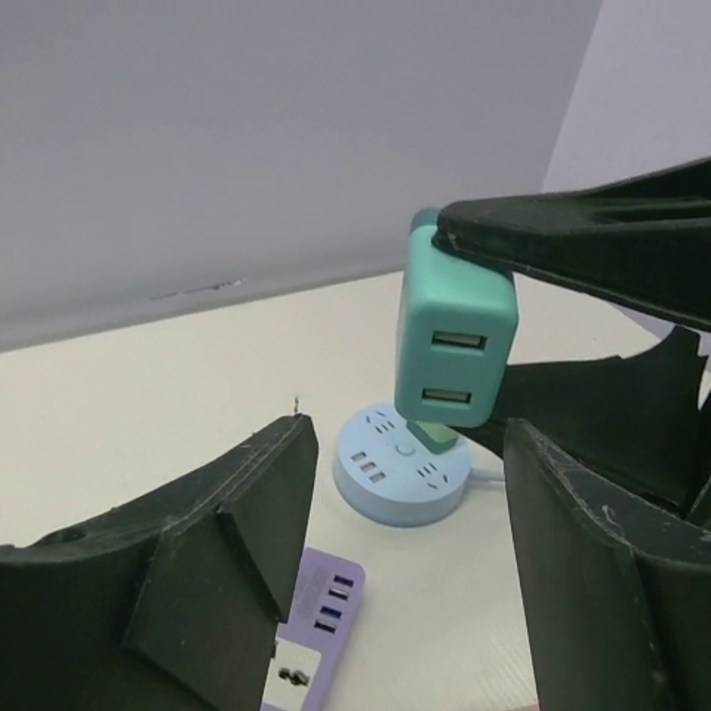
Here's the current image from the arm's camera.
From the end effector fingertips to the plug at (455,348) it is 2.7 centimetres.
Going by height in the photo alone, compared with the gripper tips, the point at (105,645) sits lower.
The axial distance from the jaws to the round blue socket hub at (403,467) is 13.3 centimetres.
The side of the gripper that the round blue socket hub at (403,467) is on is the left.
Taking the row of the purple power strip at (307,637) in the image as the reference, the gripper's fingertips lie above it.
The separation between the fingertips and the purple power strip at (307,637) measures 23.4 centimetres.
